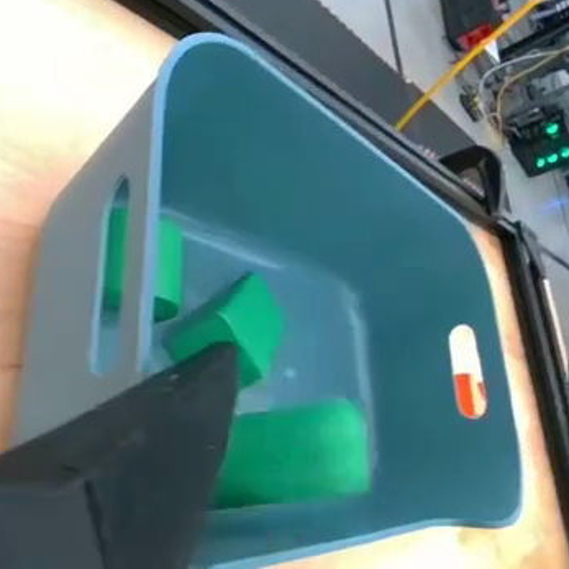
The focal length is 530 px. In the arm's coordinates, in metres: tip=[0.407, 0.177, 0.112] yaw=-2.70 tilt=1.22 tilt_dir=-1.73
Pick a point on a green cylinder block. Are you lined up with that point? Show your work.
Green cylinder block: at (297, 451)
Going straight down, the gripper lands at: (85, 443)
Error right in the image ≈ 0.052 m
Error up in the image ≈ 0.002 m
Image right, in the arm's axes = (cos(yaw), sin(yaw)) = (cos(-2.70), sin(-2.70)) = (-0.904, -0.427)
Image up, in the arm's axes = (-sin(yaw), cos(yaw)) = (0.427, -0.904)
Move = error right · image right + error up · image up = 0.052 · (-0.904, -0.427) + 0.002 · (0.427, -0.904) = (-0.046, -0.024) m
Target = tip + move = (0.407, 0.177) + (-0.046, -0.024) = (0.361, 0.153) m
Distance to move = √((-0.046)² + (-0.024)²) = 0.052 m
Lined up (within 0.02 m)? 0.052 ≥ 0.02, so no
